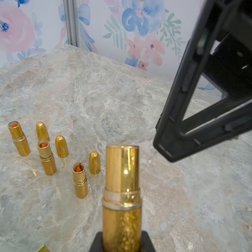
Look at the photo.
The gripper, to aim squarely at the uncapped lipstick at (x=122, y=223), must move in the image up.
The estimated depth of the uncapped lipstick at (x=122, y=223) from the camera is 7.2 centimeters.
